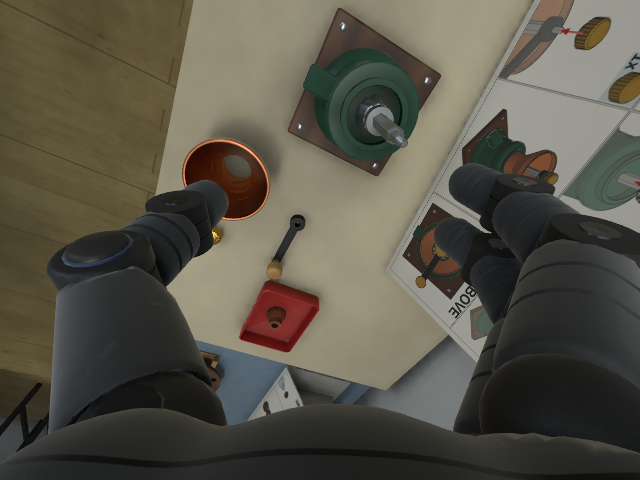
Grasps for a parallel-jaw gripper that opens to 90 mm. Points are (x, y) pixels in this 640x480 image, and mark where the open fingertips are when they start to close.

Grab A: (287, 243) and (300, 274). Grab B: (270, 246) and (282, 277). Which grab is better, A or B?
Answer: B

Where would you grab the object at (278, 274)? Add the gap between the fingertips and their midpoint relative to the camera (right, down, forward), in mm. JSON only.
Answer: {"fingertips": [[262, 260], [289, 264]], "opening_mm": 47, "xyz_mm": [-75, 39, 474]}

